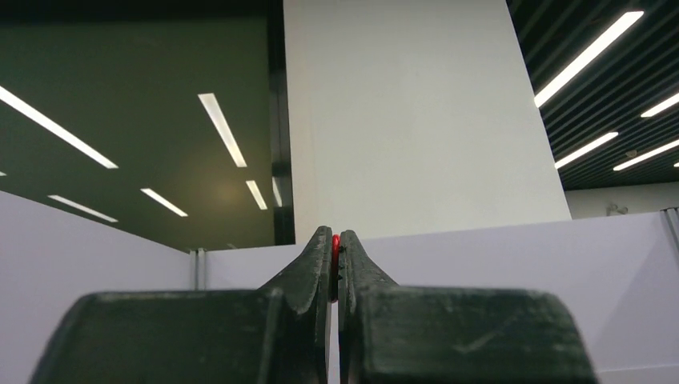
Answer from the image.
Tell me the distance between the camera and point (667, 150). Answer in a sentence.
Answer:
I'd estimate 3.31 metres.
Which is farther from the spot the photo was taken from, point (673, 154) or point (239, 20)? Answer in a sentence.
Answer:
Point (673, 154) is further.
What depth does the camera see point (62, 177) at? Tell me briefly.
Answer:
Approximately 2.07 metres.
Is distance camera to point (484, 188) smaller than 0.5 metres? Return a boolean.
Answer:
False
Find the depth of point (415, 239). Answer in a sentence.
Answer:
It's 0.86 metres away.
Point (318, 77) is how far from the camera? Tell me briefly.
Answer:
Depth: 1.16 metres.
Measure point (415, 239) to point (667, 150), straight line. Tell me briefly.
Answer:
Around 3.89 metres.
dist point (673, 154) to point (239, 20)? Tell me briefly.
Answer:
Around 4.26 metres, point to point.
